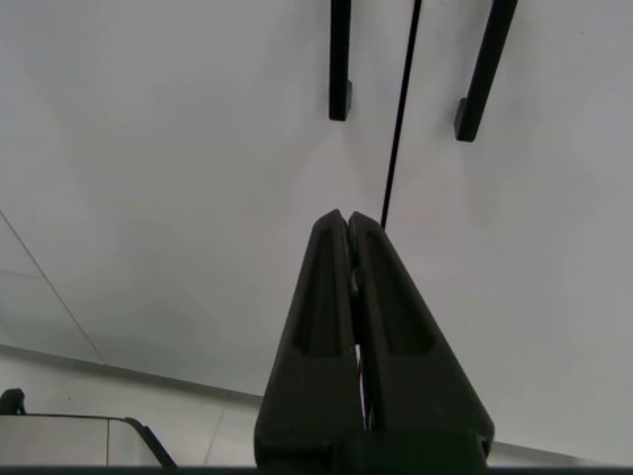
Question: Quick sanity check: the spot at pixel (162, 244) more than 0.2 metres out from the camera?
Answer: yes

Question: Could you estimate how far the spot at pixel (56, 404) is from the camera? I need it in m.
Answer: approx. 0.719 metres

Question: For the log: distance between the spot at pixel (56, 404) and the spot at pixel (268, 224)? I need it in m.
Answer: approx. 0.607 metres

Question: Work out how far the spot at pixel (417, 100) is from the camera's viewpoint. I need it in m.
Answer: approx. 0.254 metres

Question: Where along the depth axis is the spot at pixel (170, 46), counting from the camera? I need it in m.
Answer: approx. 0.260 metres

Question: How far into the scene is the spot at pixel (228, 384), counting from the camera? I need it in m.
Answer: approx. 0.633 metres

